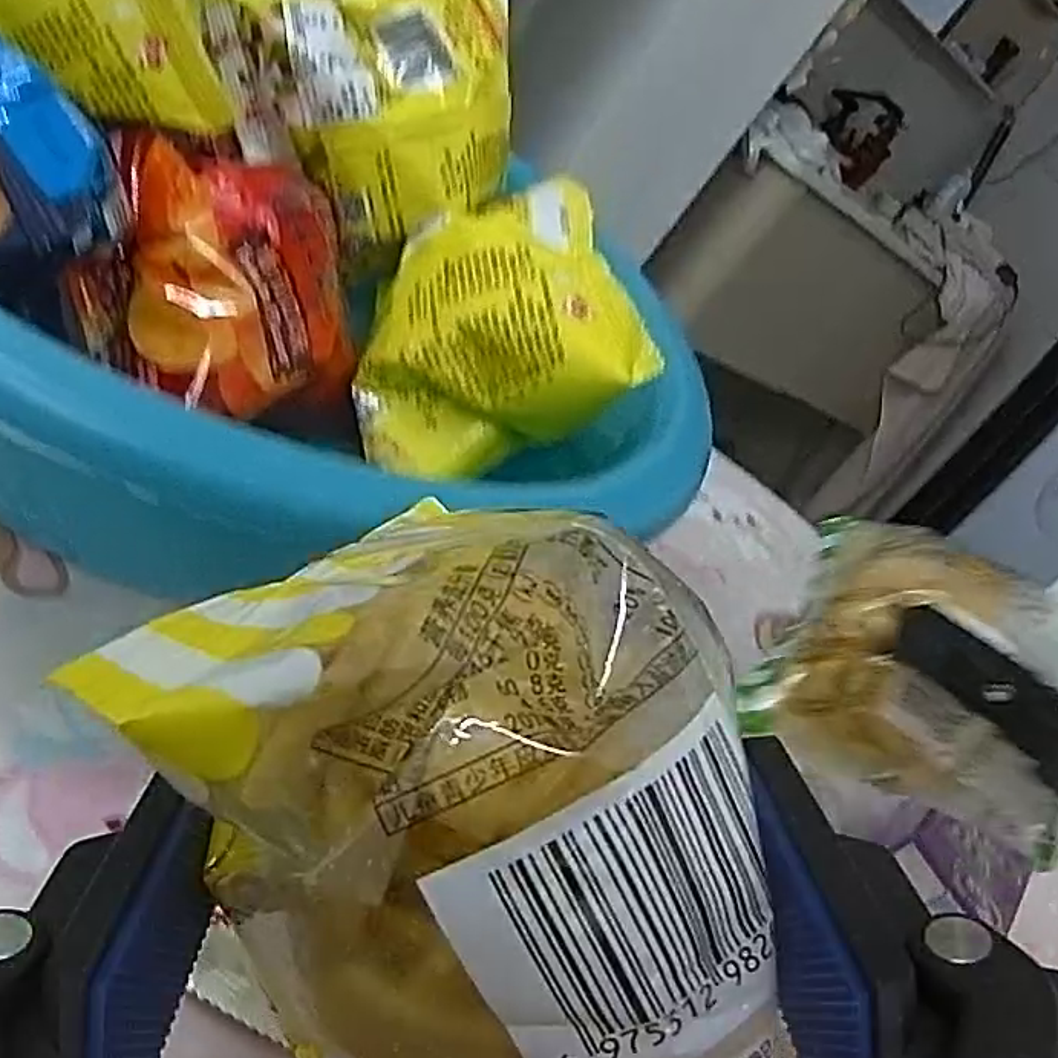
**Suppose the robot wants the blue tub near column 169, row 499 dead centre in its view. Should it rotate the camera right or left?
(A) left
(B) right**
A

**Suppose the planner mirrors the frame horizontally. Which side, right or left, holds the blue tub near column 169, row 499?
(A) left
(B) right**
B

